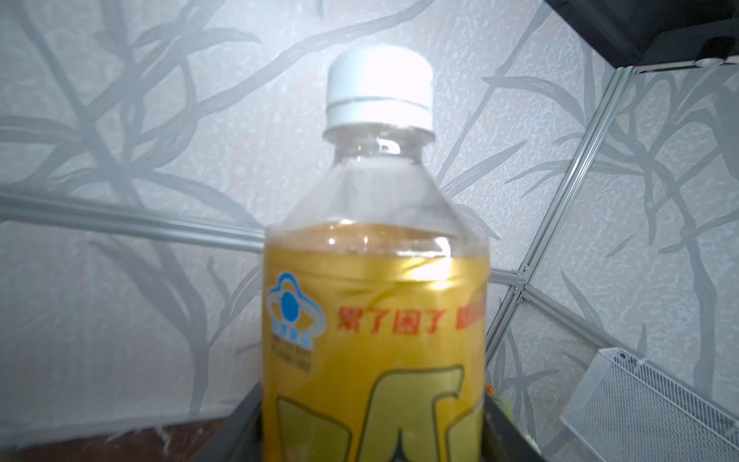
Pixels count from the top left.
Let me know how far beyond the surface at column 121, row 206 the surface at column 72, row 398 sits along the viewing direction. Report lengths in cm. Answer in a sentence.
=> The distance from the camera to the surface at column 72, row 398 exceeds that to the surface at column 121, row 206 by 6.9 centimetres.
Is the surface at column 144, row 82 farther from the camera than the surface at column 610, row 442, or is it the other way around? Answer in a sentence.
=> Of the surface at column 144, row 82 and the surface at column 610, row 442, the one farther from the camera is the surface at column 610, row 442.
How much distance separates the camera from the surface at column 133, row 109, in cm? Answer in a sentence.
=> The distance between the lens and the surface at column 133, row 109 is 35.4 centimetres.
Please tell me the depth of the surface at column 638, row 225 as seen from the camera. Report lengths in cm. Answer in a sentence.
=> In this image, the depth of the surface at column 638, row 225 is roughly 59.4 centimetres.
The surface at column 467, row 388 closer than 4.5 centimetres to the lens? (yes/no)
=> no
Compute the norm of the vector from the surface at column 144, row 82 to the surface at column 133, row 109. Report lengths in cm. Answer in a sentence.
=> The Euclidean distance from the surface at column 144, row 82 to the surface at column 133, row 109 measures 3.8 centimetres.
